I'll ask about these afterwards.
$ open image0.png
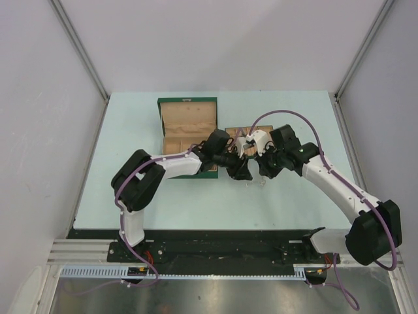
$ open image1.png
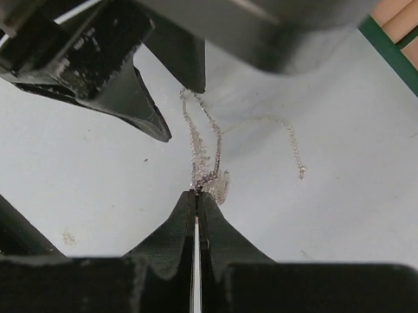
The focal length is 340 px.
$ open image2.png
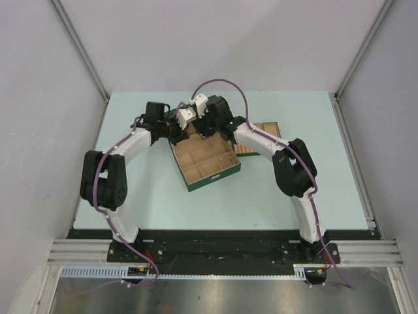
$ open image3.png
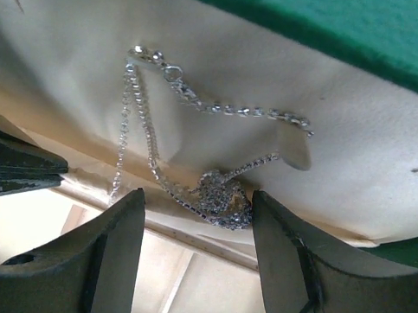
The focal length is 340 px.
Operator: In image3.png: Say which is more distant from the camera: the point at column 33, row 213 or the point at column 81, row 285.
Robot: Probably the point at column 33, row 213.
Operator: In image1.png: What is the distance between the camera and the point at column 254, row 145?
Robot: Estimated at 264 mm.
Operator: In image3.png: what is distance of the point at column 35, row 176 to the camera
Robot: Looks like 128 mm.
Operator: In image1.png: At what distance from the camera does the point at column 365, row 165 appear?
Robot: About 265 mm from the camera.
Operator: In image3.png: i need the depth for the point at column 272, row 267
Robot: About 105 mm from the camera.
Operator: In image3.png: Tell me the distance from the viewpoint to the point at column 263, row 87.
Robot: Roughly 84 mm from the viewpoint.
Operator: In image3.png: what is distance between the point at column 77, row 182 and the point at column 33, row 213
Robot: roughly 107 mm
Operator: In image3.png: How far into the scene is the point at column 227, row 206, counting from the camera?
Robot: 138 mm or so.
